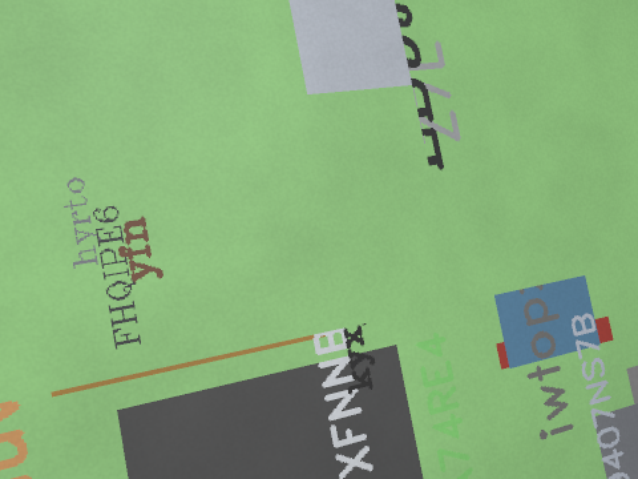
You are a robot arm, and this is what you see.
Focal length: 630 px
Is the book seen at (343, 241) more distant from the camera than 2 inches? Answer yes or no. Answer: yes
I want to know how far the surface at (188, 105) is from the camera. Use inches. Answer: 5.4 inches
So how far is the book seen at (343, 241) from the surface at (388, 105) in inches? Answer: 1.4 inches
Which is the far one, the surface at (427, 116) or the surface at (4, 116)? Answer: the surface at (427, 116)
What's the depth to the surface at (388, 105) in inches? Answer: 5.8 inches
